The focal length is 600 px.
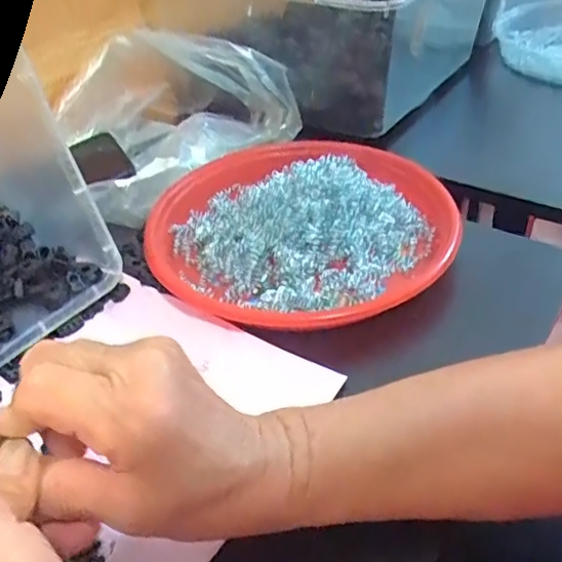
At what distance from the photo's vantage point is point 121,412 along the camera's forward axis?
0.703ft

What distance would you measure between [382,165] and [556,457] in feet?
1.032

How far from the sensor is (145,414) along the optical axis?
0.703ft

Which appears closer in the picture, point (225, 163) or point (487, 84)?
point (225, 163)

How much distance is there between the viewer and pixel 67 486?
0.239m

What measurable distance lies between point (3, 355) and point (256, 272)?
176 mm

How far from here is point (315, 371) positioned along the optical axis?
14.74 inches

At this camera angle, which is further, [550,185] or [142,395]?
[550,185]

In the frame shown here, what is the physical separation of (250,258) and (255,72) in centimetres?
23.2

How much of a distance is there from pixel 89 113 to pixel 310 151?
0.705ft

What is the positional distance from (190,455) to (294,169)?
0.952ft

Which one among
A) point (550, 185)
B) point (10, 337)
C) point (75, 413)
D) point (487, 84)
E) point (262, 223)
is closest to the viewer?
point (75, 413)

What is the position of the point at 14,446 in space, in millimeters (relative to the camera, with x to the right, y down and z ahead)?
(-110, 68, 246)

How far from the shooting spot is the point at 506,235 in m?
0.475

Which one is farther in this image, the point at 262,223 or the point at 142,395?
the point at 262,223

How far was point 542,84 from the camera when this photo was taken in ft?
2.339

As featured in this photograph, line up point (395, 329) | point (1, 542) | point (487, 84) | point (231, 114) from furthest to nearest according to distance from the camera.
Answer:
1. point (487, 84)
2. point (231, 114)
3. point (395, 329)
4. point (1, 542)

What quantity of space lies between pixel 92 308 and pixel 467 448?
0.901 ft

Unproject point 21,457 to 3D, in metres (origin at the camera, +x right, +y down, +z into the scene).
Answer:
(-0.106, 0.072, 0.244)

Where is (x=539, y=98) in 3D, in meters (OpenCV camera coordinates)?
(0.324, -0.227, 0.742)

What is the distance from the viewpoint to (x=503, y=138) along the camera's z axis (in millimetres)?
868

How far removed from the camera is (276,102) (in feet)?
1.957

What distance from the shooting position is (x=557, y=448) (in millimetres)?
277
